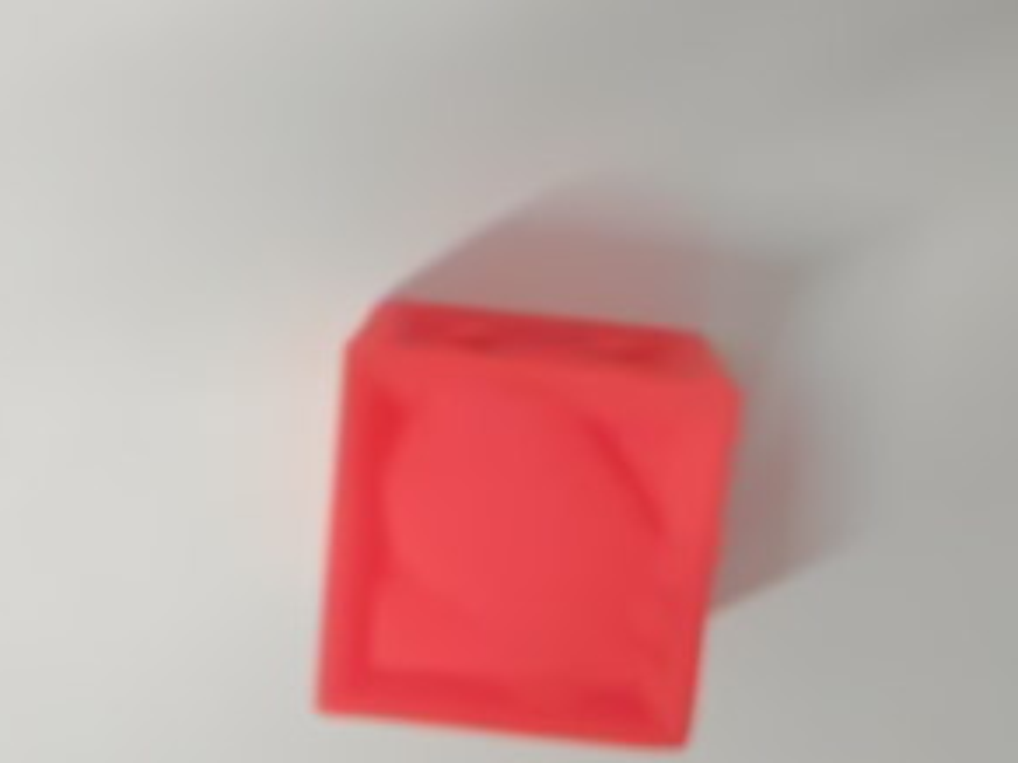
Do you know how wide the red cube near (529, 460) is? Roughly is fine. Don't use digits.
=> Five centimetres
